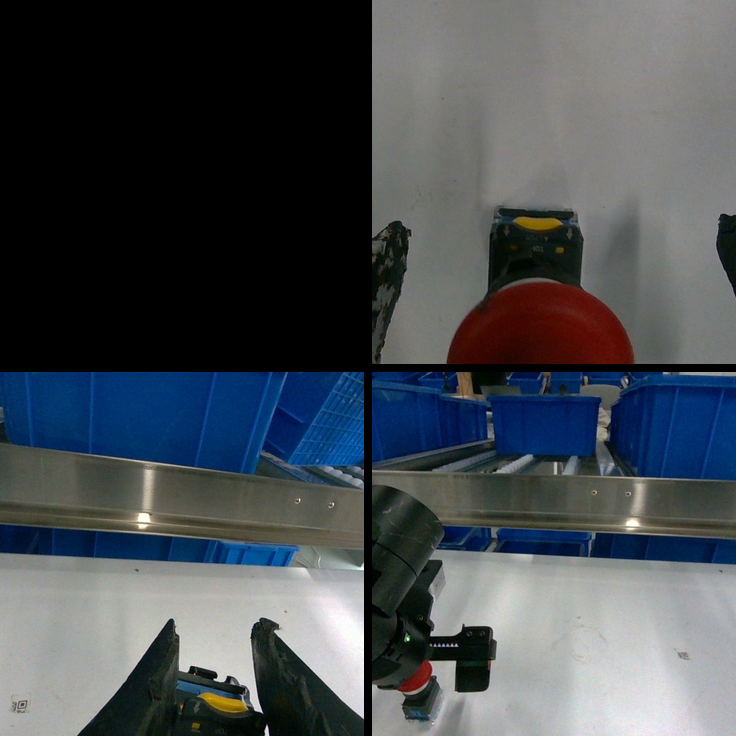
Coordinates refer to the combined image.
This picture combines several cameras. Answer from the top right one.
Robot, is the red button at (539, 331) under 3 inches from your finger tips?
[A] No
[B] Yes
B
